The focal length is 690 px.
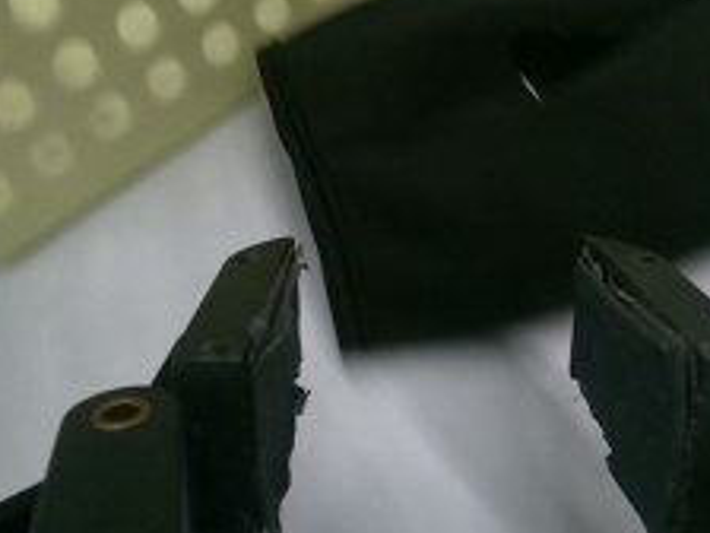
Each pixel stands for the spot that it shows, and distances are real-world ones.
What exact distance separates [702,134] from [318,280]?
8.2cm

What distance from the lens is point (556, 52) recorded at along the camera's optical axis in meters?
0.160

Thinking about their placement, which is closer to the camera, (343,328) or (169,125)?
(343,328)

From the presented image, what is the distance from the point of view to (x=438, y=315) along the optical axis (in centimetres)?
12.2

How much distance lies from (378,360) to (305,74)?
0.074 meters

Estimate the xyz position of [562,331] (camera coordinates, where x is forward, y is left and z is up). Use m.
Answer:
(0.119, -0.036, -0.011)

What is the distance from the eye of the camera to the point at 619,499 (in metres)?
0.116

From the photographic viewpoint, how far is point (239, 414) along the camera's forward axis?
7.2 cm

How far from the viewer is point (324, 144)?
0.154m

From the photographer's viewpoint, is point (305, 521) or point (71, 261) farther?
point (71, 261)

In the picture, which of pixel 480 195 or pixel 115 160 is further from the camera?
pixel 115 160

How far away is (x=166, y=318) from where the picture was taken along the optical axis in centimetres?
15.2

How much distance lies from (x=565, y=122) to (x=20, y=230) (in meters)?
0.125

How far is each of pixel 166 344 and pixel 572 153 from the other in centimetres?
9.4

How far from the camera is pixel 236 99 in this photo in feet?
0.574

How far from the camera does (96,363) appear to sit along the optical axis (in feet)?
0.490

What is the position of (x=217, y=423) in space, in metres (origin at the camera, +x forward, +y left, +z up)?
(0.072, 0.014, -0.016)
